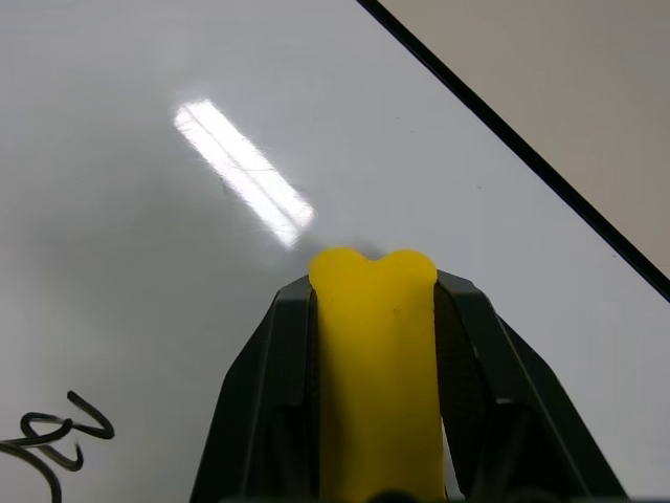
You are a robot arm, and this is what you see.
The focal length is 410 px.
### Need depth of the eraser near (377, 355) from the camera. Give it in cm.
8.1

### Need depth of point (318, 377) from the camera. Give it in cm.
7.9

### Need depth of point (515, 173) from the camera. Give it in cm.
12.1

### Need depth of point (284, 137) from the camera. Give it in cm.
12.0

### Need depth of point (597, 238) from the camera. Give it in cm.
12.0

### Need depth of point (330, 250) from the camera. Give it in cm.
8.9

